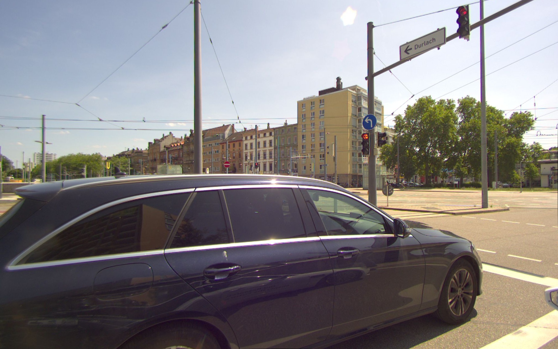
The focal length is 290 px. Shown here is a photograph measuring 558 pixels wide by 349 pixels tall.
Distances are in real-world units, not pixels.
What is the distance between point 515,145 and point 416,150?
20.0 metres

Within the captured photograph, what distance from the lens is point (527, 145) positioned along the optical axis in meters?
64.2

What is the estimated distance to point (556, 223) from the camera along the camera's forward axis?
9.73 meters

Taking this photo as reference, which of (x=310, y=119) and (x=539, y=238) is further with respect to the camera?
(x=310, y=119)

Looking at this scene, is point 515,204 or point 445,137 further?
point 445,137

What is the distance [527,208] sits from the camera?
545 inches

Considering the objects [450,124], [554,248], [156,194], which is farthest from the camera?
[450,124]

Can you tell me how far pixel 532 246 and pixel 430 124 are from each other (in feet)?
195

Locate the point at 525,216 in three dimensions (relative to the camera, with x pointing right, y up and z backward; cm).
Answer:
(964, -151, -1127)

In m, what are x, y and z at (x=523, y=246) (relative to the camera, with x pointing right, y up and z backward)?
(5.39, -1.49, -6.36)

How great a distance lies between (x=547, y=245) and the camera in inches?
253

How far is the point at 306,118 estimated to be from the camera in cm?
7614

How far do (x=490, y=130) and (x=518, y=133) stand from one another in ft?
58.6

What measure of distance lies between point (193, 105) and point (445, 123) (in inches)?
2407

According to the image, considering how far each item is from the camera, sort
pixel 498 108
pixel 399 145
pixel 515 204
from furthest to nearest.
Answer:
pixel 498 108 → pixel 399 145 → pixel 515 204

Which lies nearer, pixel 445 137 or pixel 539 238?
pixel 539 238

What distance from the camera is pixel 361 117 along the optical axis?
36.6 ft

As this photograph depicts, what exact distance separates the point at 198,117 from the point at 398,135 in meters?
64.6

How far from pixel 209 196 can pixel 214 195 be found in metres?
0.04

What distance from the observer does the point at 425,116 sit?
57.9 m

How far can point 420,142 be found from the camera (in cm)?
6187

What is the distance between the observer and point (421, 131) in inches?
2421

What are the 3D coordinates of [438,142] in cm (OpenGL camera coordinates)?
(3366, 688, -6104)
